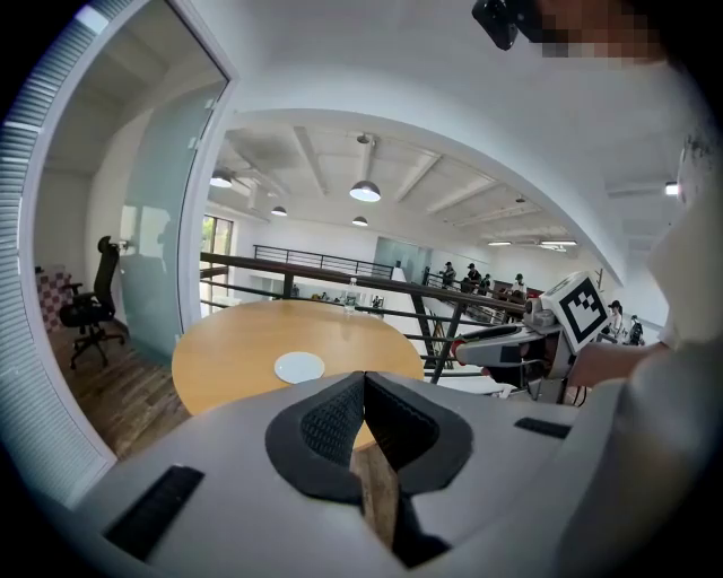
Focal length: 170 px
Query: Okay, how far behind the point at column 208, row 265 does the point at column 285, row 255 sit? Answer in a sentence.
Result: Along the optical axis, the point at column 285, row 255 is offset behind the point at column 208, row 265 by 220 cm.
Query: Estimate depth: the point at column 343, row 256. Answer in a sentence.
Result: The photo places the point at column 343, row 256 at a depth of 675 cm.
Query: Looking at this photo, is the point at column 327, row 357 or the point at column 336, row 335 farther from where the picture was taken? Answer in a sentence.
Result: Checking the point at column 327, row 357 against the point at column 336, row 335, the farther from the camera turns out to be the point at column 336, row 335.
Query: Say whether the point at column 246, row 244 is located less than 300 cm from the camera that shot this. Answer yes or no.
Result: no
